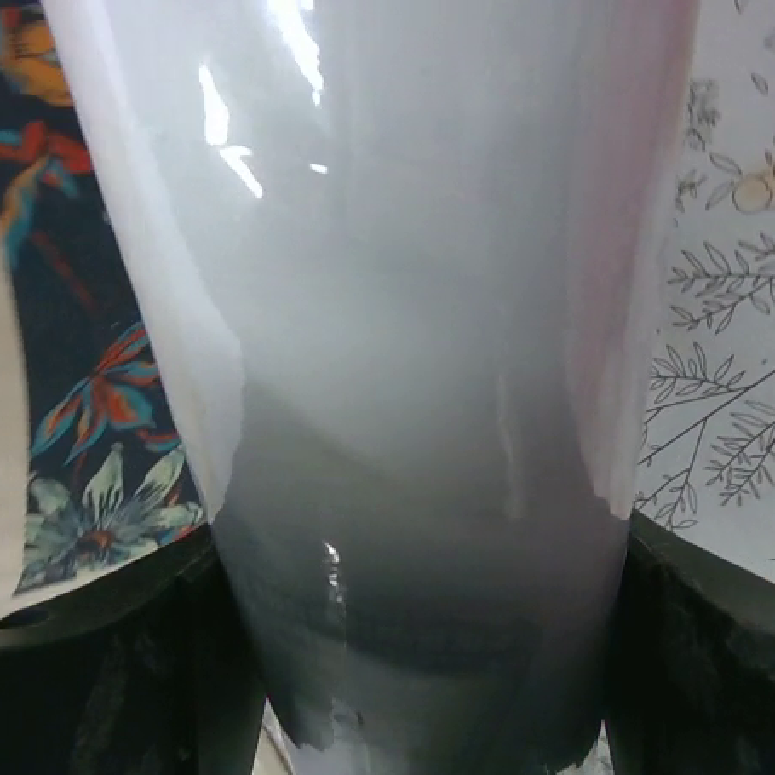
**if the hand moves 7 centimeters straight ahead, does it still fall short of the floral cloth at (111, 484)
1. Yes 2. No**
2

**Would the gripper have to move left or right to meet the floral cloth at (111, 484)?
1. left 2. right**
1

